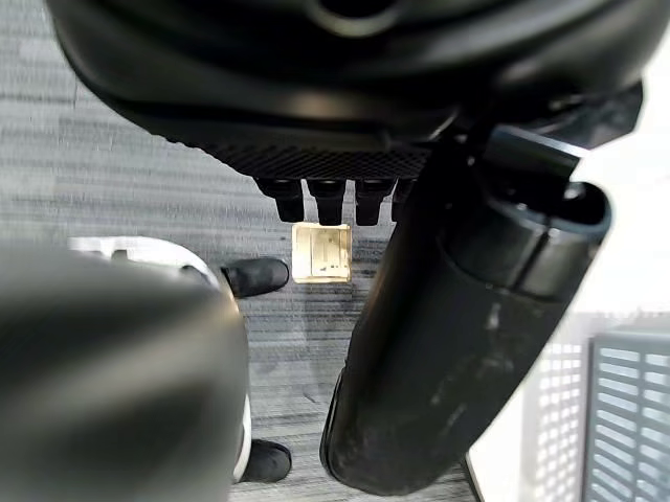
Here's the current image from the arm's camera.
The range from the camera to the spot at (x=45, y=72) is 51 centimetres.
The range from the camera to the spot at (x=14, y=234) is 50 centimetres.
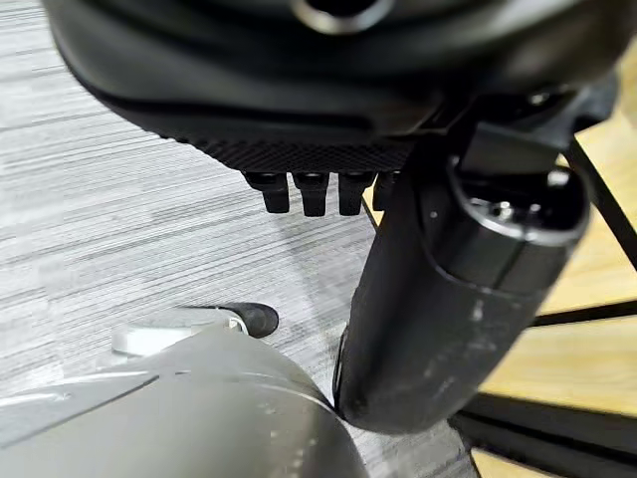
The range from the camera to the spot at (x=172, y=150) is 66 centimetres.
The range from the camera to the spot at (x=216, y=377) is 12 centimetres.
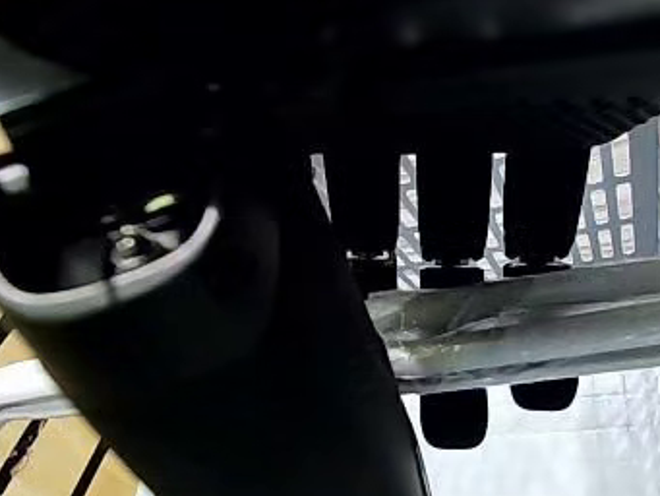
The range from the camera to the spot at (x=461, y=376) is 9 centimetres.
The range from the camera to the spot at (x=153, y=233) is 6 centimetres.
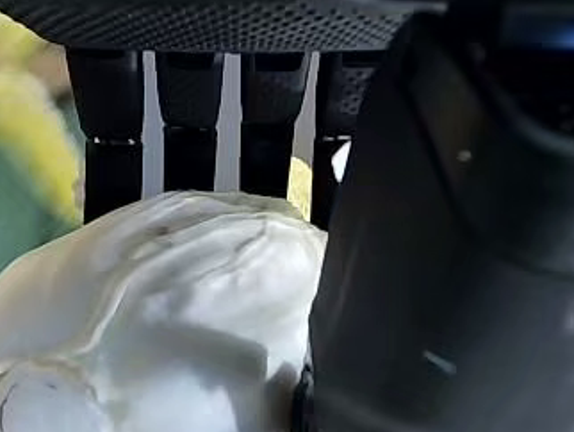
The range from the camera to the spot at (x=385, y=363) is 6 centimetres.
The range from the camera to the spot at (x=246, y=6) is 7 centimetres.
